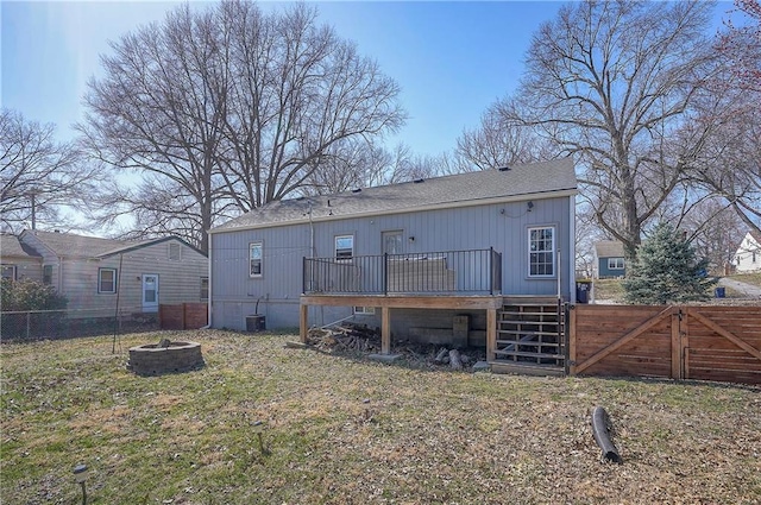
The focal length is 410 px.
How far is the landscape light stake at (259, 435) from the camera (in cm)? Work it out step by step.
Edge pixels: (256, 420), (261, 453)
Real span ≈ 38.0 cm
Span in pixels = sqrt((261 - 256)^2 + (453 - 420)^2) = 33 px
Depth = focal length * real span / span in pixels = 410 * 38.0 / 33 = 472.1 cm
